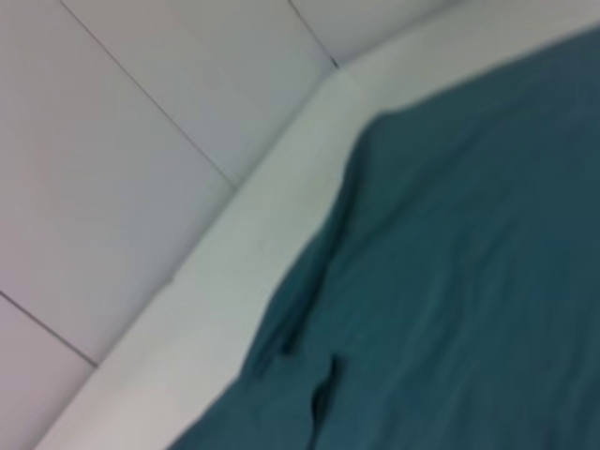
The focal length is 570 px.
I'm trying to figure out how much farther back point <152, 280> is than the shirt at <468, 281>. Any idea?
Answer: My estimate is 50.1 cm.
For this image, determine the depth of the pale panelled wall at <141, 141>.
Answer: Close to 92.5 cm.
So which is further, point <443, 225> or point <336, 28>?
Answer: The more distant is point <336, 28>.
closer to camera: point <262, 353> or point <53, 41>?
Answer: The closer one is point <262, 353>.
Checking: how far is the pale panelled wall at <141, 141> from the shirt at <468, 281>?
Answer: They're about 66.5 cm apart.
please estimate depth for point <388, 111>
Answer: Its depth is about 78.4 cm.
